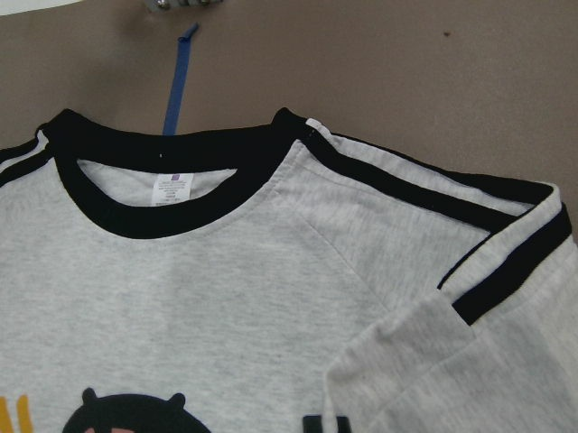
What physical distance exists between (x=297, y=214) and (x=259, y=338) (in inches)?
2.84

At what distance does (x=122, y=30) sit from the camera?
335 millimetres

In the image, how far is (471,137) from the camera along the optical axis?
9.47 inches

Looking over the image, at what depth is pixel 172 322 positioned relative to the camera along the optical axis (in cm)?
23.5

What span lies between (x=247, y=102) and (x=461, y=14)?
152 millimetres

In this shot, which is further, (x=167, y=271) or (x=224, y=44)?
(x=224, y=44)

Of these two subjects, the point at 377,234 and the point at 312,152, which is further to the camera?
the point at 312,152

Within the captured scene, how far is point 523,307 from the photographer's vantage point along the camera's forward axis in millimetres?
191

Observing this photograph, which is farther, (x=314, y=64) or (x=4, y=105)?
(x=4, y=105)

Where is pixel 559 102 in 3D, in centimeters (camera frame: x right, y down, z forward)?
(15.3, -6.4, 23.7)

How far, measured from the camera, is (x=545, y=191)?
21.3 cm

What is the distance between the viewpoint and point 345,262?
8.88 inches

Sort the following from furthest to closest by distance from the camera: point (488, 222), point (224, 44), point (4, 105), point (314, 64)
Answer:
point (4, 105) → point (224, 44) → point (314, 64) → point (488, 222)

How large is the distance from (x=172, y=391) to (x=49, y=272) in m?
0.116

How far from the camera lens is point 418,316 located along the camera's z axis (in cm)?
19.9

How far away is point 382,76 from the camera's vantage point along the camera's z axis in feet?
0.881

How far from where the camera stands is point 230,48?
0.304m

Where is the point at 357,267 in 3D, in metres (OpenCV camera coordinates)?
(0.036, 0.028, 0.223)

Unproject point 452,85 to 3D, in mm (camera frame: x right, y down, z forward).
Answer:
(100, -80, 255)

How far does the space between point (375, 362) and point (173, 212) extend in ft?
0.483

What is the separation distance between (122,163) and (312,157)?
132mm

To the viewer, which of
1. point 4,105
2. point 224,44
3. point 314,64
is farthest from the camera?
point 4,105

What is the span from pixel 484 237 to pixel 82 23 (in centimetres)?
35.1
